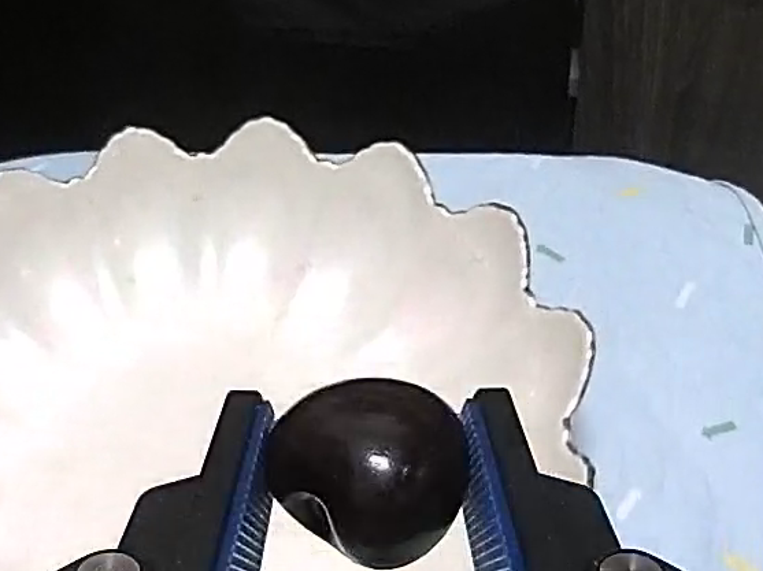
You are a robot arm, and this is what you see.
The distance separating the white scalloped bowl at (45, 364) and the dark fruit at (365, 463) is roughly 26.8 centimeters.
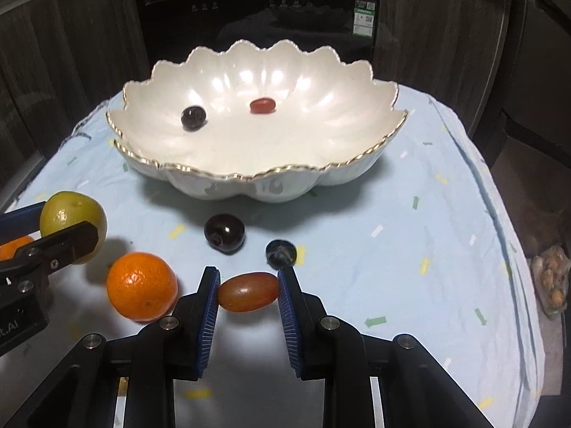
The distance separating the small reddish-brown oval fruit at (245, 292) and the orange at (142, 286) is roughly 6.3 centimeters.
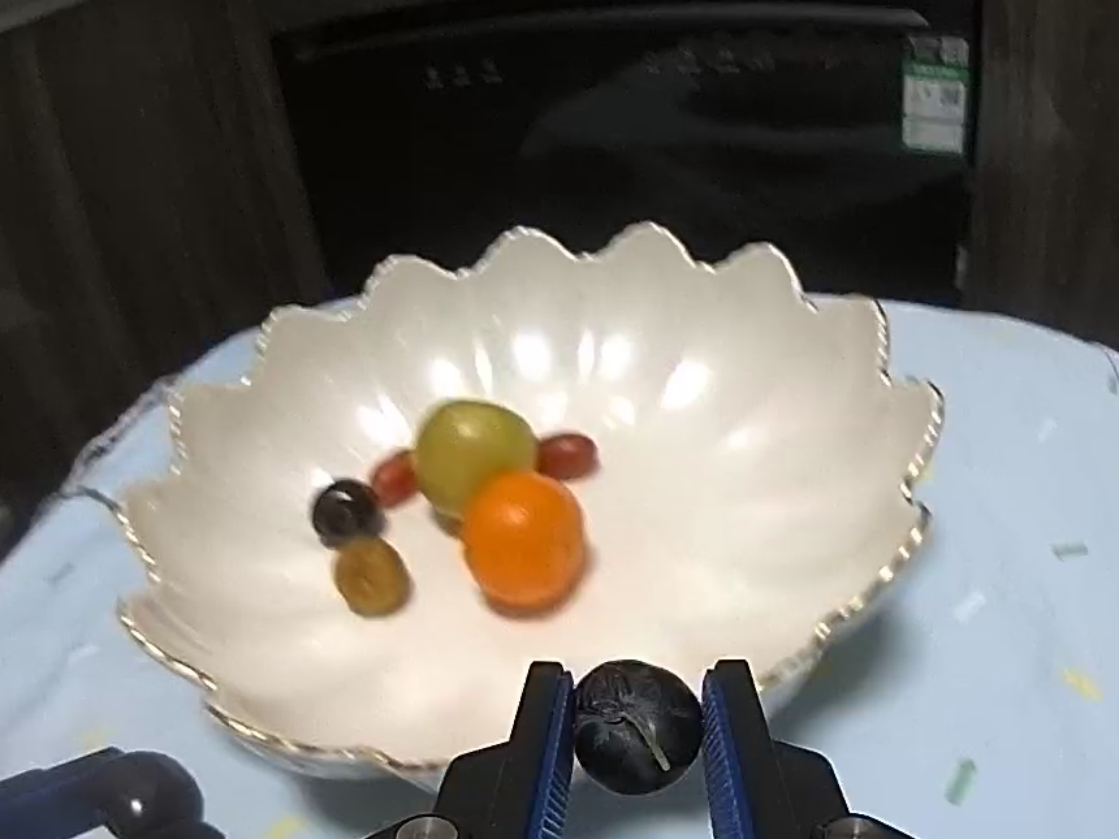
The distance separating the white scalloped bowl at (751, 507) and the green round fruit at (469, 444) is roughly 10.5 centimeters.
